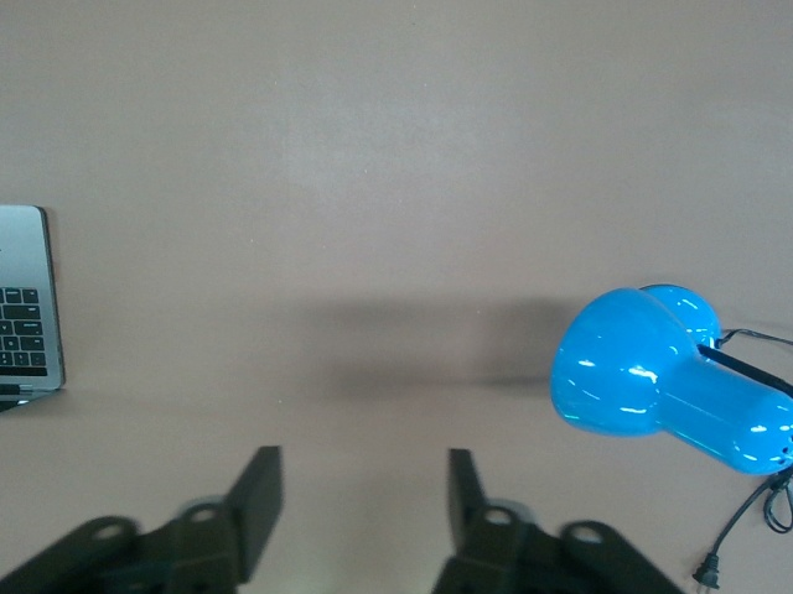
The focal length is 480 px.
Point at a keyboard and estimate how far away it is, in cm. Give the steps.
Pixel: (22, 358)
Endpoints: (23, 288), (23, 375)
Apparent span = 375 - 288 = 87 px
Real span ~ 10.3 cm
Depth = focal length * real span / apparent span = 480 * 10.3 / 87 = 56.8 cm
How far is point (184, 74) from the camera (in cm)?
50.3
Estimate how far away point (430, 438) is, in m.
0.58
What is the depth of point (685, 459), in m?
0.59
